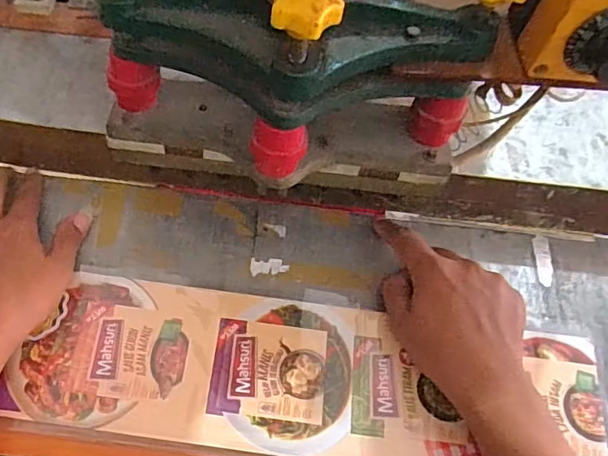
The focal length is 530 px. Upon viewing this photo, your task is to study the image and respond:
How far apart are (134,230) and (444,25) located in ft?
0.967

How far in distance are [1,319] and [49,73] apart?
311 mm

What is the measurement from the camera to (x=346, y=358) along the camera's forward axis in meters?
0.418

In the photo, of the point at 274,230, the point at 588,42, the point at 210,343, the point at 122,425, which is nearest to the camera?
the point at 588,42

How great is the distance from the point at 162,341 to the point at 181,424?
66 millimetres

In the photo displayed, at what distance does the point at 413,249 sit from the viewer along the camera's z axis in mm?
426

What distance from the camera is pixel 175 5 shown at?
32.8 centimetres

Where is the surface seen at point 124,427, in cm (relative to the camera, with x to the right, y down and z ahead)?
(-13.4, 14.9, 36.9)

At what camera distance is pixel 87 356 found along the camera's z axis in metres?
0.389

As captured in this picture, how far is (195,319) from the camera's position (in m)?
0.416

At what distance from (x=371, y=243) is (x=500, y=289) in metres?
0.115

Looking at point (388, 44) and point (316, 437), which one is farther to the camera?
point (316, 437)

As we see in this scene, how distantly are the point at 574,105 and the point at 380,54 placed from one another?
381mm

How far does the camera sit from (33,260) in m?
0.371

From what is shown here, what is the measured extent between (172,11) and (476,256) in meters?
0.333

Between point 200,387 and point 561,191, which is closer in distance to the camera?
point 200,387

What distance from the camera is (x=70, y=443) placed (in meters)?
0.359

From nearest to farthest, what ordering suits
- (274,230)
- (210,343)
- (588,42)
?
(588,42) < (210,343) < (274,230)

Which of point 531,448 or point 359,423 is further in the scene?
point 359,423

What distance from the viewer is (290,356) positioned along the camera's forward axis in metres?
0.411

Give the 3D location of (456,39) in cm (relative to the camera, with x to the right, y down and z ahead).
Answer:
(9.3, -11.7, 35.2)

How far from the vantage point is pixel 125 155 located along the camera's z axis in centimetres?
40.2

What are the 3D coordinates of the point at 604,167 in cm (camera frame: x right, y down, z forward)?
(30.2, -6.0, 58.2)
